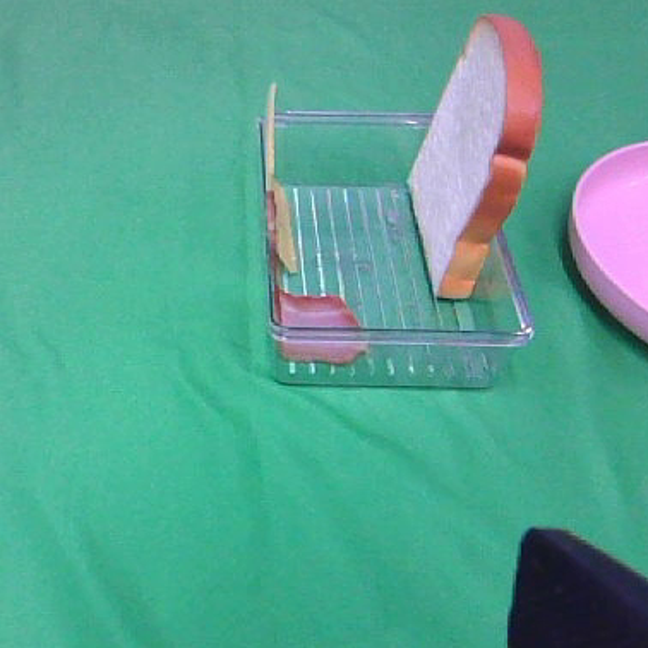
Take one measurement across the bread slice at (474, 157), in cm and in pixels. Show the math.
Actual span ~ 13.9 cm
Endpoints: (429, 271), (526, 31)
Span in the image = sqrt((526 - 429)**2 + (271 - 31)**2) = 259 px
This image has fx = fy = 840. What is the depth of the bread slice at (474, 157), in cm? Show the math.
Depth = focal length * actual span / span in the image = 840 * 13.9 / 259 = 45.1 cm
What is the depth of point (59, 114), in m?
0.620
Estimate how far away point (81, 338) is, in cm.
48.1
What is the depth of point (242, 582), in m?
0.388
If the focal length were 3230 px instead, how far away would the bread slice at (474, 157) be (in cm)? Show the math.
Depth = focal length * actual span / span in the image = 3230 * 13.9 / 259 = 173.3 cm
